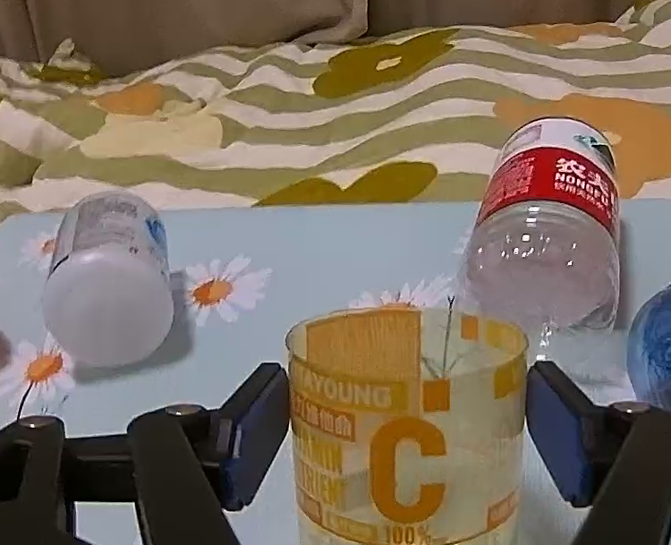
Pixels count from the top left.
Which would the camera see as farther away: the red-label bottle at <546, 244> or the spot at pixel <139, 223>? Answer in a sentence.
Checking the red-label bottle at <546, 244> against the spot at pixel <139, 223>, the farther from the camera turns out to be the spot at pixel <139, 223>.
